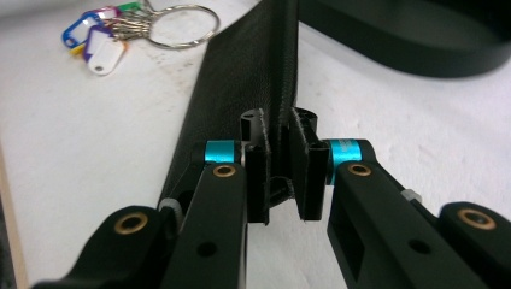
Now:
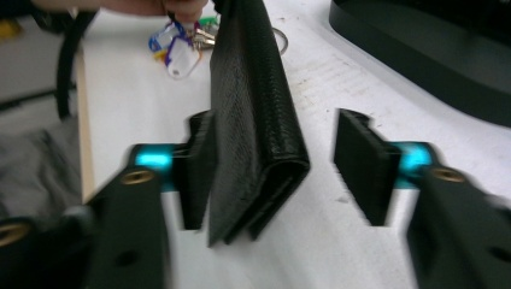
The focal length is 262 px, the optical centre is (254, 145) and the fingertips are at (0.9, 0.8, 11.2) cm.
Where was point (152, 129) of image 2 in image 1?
[76, 137]
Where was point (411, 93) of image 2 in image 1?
[346, 57]
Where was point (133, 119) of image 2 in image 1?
[53, 127]
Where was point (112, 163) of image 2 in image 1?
[36, 182]
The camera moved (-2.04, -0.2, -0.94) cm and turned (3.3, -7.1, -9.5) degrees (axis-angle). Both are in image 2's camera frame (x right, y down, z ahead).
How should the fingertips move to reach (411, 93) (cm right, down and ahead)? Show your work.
In image 1: (346, 57)
Lens distortion: small
Without the rotation = (346, 57) rotated by (-3.3, 7.1, 9.5) degrees = (395, 89)
Parallax in x = 395 − 411 = -16 px
Pixels from centre = 395 − 254 = 141 px
Depth = (focal length × move right − pixels from centre × move ahead) / parallax = (262 × (-2.04) − 141 × (-0.94)) / (-16) = (-534.48 − (-132.54)) / (-16) = -401.94 / (-16) = 25.1 cm
Right of the camera ≈ 15.2 cm
Down from the camera ≈ -5.0 cm
Offset = (right, down, depth) − fingertips = (15.2, -5.0, 25.1) − (0.9, 0.8, 11.2) = (14.3, -5.8, 13.9) cm
Between the fingers? no
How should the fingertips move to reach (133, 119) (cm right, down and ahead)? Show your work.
In image 1: (53, 127)
Lens distortion: small
Without the rotation = (53, 127) rotated by (-3.3, 7.1, 9.5) degrees = (105, 115)
Parallax in x = 105 − 133 = -28 px
Pixels from centre = 105 − 254 = -149 px
Depth = (focal length × move right − pixels from centre × move ahead) / parallax = (262 × (-2.04) − (-149) × (-0.94)) / (-28) = (-534.48 − 140.06) / (-28) = -674.54 / (-28) = 24.1 cm
Right of the camera = (x − centre x) × depth / focal length = (133 − 254) × 24.1 / 262 = -11.1 cm
Down from the camera = (y − centre y) × depth / focal length = (119 − 145) × 24.1 / 262 = -2.4 cm
Offset = (right, down, depth) − fingertips = (-11.1, -2.4, 24.1) − (0.9, 0.8, 11.2) = (-12.0, -3.2, 12.9) cm
Between the fingers? no
